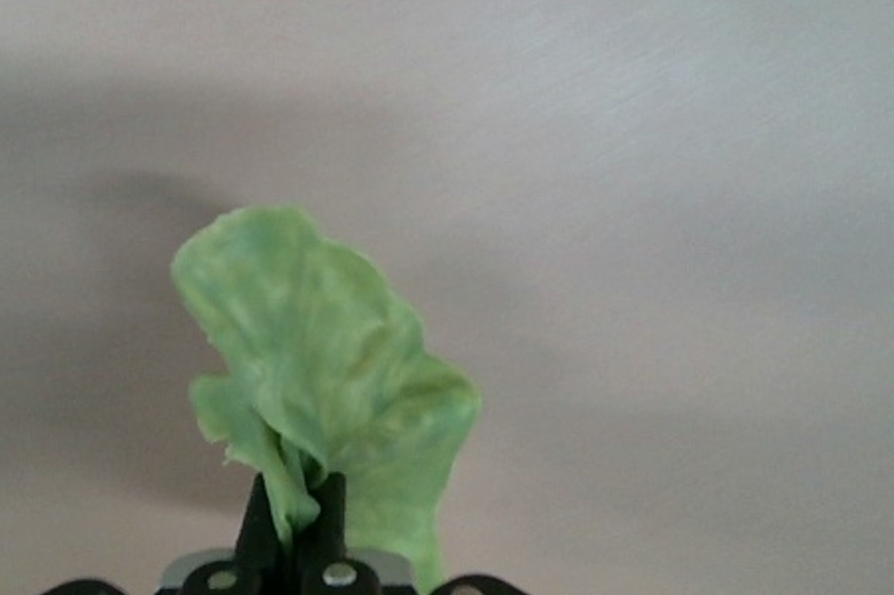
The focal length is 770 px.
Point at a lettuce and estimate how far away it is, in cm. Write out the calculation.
Pixel: (331, 387)
Edge pixels: (197, 236), (435, 535)
Span in pixels = √((435 − 197)² + (535 − 236)²) = 382 px
Real span ≈ 8.1 cm
Distance from the camera = focal length × real span ÷ span in pixels = 770 × 8.1 ÷ 382 = 16.3 cm
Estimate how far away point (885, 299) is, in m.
0.243
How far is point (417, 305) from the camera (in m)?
0.244
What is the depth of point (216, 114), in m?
0.234
